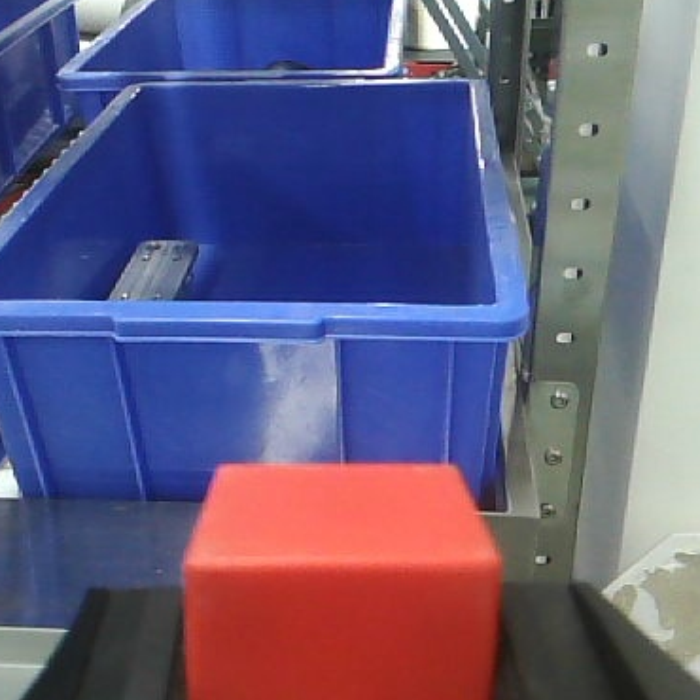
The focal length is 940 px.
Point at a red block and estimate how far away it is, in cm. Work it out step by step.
Pixel: (343, 583)
Opposite edges: (186, 648), (494, 648)
Span in pixels = 494 - 186 = 308 px
Actual span ≈ 3.2 cm
Distance from the camera = focal length · actual span / span in pixels = 940 · 3.2 / 308 = 9.8 cm
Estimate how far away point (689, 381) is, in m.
0.755
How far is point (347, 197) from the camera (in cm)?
92.8
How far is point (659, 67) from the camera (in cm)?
71.0
